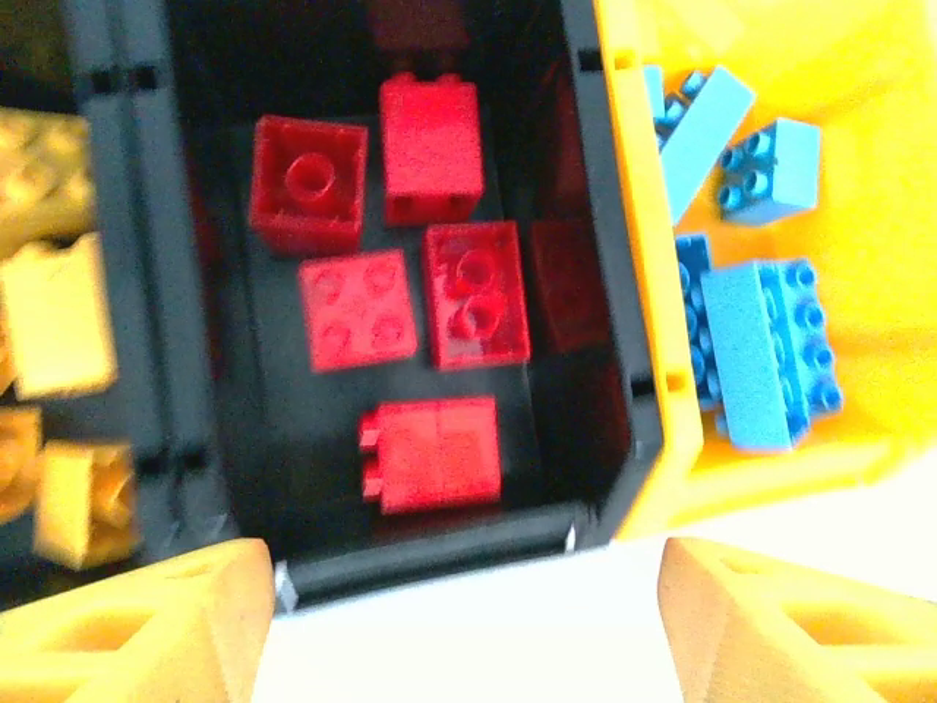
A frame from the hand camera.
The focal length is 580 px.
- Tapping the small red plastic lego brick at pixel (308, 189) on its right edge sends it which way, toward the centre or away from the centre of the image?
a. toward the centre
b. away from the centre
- b
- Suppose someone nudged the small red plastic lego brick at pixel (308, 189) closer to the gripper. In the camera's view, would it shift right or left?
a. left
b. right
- b
